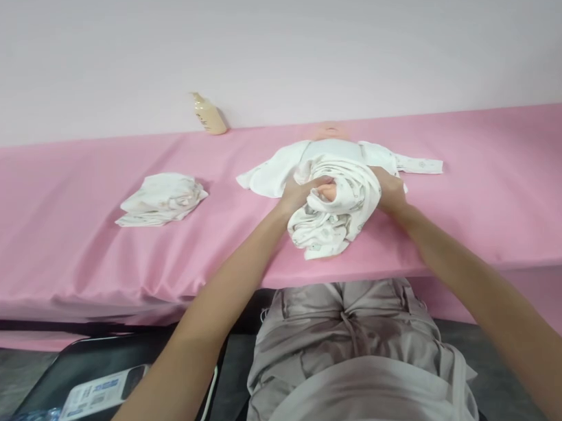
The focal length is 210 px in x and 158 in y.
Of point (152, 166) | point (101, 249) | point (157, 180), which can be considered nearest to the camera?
point (101, 249)

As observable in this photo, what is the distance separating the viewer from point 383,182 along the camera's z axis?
299 millimetres

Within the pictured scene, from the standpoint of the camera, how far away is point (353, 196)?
0.25 meters

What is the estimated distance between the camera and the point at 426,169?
1.452 feet

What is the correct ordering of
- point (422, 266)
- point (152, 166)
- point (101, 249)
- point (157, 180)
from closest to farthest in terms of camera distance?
point (422, 266)
point (101, 249)
point (157, 180)
point (152, 166)

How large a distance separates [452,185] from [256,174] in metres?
0.44

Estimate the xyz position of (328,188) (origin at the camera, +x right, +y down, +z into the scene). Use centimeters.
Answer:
(6.3, -3.8, 27.1)

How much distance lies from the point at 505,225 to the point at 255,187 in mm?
509

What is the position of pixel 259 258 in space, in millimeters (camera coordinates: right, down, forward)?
(-28, 91, 323)

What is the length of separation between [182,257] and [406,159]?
530mm

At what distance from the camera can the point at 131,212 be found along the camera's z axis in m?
0.51

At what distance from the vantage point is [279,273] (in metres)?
0.34

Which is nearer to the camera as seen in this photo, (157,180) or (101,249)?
(101,249)

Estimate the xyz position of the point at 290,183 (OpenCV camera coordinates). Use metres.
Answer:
(0.017, -0.057, 0.345)

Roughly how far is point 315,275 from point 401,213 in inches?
7.32

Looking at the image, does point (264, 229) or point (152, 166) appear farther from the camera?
point (152, 166)

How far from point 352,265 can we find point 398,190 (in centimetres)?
16.8

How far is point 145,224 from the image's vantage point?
508 millimetres

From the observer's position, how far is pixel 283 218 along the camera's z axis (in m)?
0.33

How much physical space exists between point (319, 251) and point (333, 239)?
3.3 cm

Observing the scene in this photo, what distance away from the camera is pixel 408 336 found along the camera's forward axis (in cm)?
33.5

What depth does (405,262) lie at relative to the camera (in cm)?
29.5
